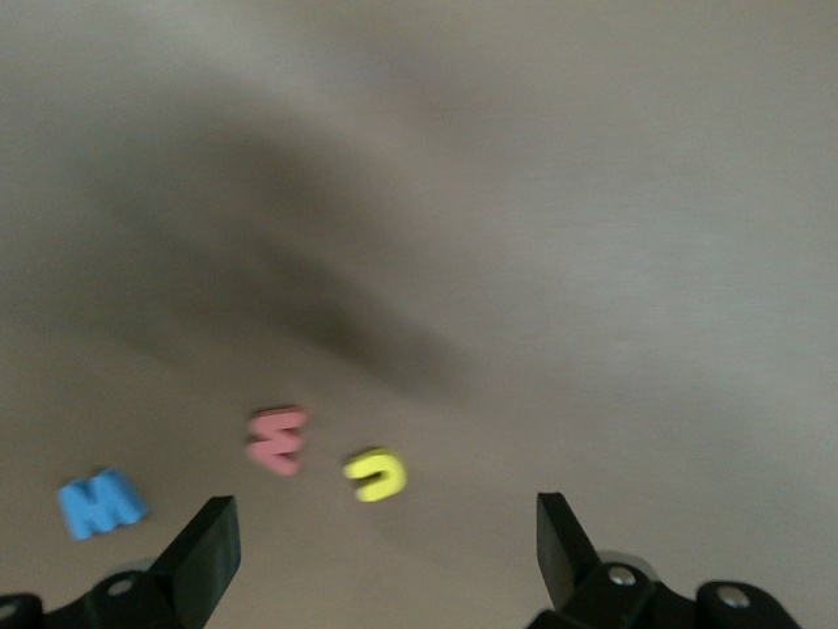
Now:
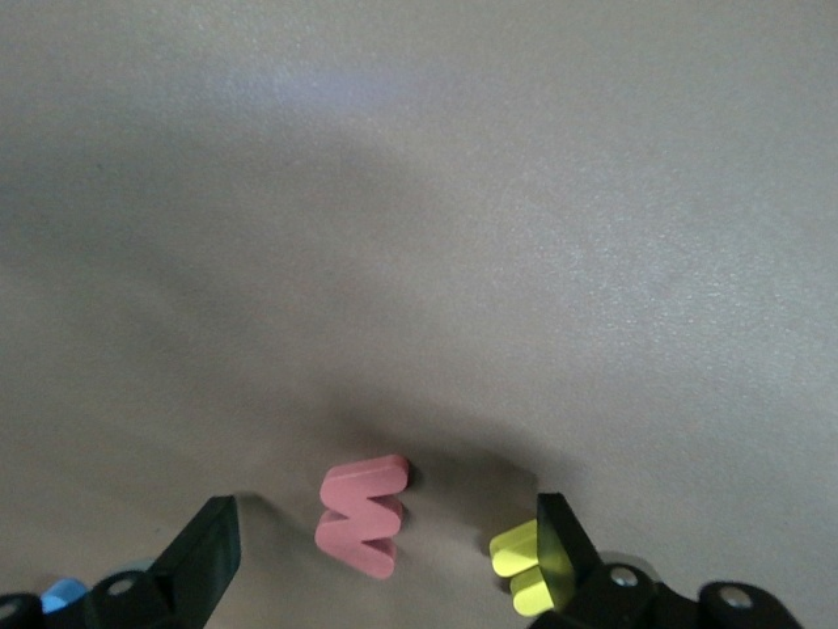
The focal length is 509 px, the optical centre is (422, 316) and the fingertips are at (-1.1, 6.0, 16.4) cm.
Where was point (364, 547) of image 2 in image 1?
[277, 457]
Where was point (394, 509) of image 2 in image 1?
[296, 436]
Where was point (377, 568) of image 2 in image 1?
[285, 469]
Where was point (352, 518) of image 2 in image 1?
[271, 440]
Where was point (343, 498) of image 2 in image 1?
[265, 428]
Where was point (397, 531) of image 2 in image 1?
[298, 448]
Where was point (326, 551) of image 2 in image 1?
[252, 459]
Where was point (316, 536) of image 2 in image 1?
[249, 449]
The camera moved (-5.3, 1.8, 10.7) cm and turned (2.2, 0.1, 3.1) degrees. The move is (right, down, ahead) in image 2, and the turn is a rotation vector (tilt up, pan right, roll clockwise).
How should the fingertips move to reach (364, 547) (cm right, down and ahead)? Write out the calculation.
In image 1: (277, 457)
Lens distortion: small
With the camera's turn undone = (277, 457) rotated by (-2.2, -0.1, -3.1) degrees = (283, 486)
Parallax in x = 283 - 364 = -81 px
Pixels from centre = 283 - 422 = -139 px
Depth = (focal length * move right - pixels from centre * move ahead) / parallax = (509 * (-5.3) - (-139) * 10.7) / (-81) = (-2697.7 - (-1487.3)) / (-81) = -1210.4 / (-81) = 14.9 cm
Right of the camera = (x - centre x) * depth / focal length = (364 - 422) * 14.9 / 509 = -1.7 cm
Down from the camera = (y - centre y) * depth / focal length = (547 - 316) * 14.9 / 509 = 6.8 cm
Offset = (right, down, depth) - fingertips = (-1.7, 6.8, 14.9) - (-1.1, 6.0, 16.4) = (-0.6, 0.8, -1.5) cm
Would closing now pinch that exact spot? yes
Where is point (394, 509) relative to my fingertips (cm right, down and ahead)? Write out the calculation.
In image 1: (296, 436)
Lens distortion: small
With the camera's turn undone = (296, 436) rotated by (-2.2, -0.1, -3.1) degrees = (301, 464)
Parallax in x = 301 - 394 = -93 px
Pixels from centre = 301 - 422 = -121 px
Depth = (focal length * move right - pixels from centre * move ahead) / parallax = (509 * (-5.3) - (-121) * 10.7) / (-93) = (-2697.7 - (-1294.7)) / (-93) = -1403 / (-93) = 15.1 cm
Right of the camera = (x - centre x) * depth / focal length = (394 - 422) * 15.1 / 509 = -0.8 cm
Down from the camera = (y - centre y) * depth / focal length = (509 - 316) * 15.1 / 509 = 5.7 cm
Offset = (right, down, depth) - fingertips = (-0.8, 5.7, 15.1) - (-1.1, 6.0, 16.4) = (0.3, -0.3, -1.3) cm
Would closing now pinch that exact spot? yes
